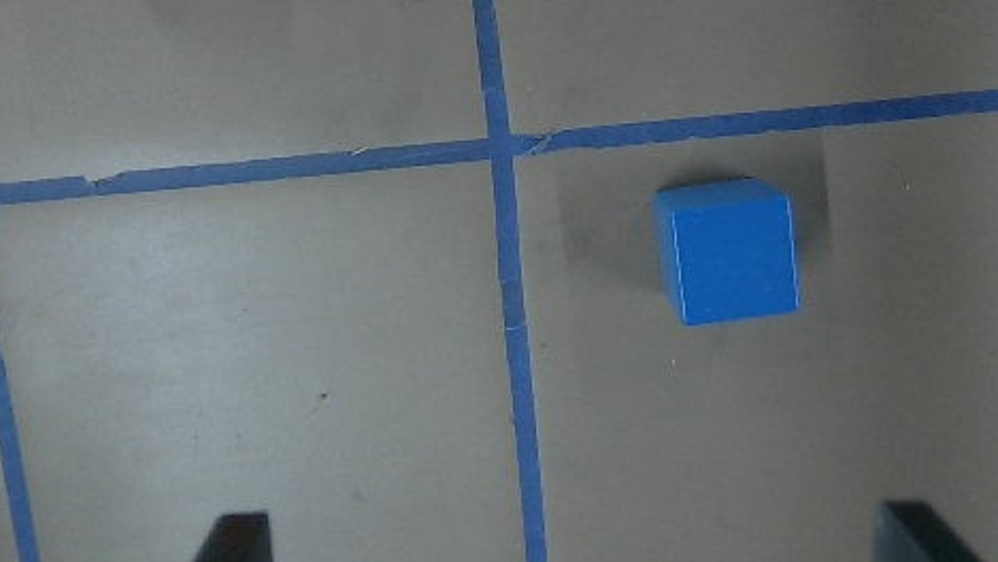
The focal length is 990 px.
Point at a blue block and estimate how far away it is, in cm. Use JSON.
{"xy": [728, 252], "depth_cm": 40.2}
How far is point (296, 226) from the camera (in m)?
0.454
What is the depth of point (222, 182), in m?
0.451
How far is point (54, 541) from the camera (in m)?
0.477
